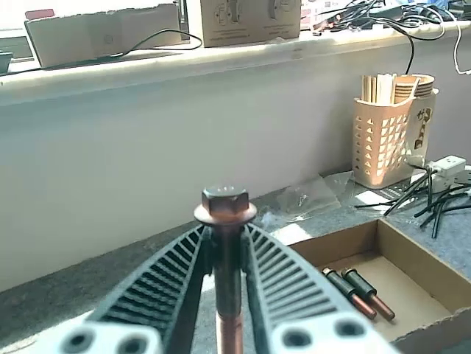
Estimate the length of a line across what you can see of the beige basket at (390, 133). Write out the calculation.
Real size: about 15.7 cm
Edge pixels: (353, 137), (427, 139)
Size in the image = sqrt((427 - 353)^2 + (139 - 137)^2) = 74 px
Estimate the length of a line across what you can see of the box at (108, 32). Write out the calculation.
Real size: about 19.8 cm
Edge pixels: (30, 45), (179, 22)
Size in the image = sqrt((179 - 30)^2 + (45 - 22)^2) = 151 px
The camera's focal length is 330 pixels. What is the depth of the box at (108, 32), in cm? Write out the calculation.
Distance from the camera = focal length * real size / size in the image = 330 * 19.8 / 151 = 43.3 cm
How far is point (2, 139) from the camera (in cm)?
41.3
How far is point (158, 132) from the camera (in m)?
0.509
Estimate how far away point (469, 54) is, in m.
0.846
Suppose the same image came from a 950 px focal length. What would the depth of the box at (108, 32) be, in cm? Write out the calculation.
Distance from the camera = focal length * real size / size in the image = 950 * 19.8 / 151 = 124.6 cm
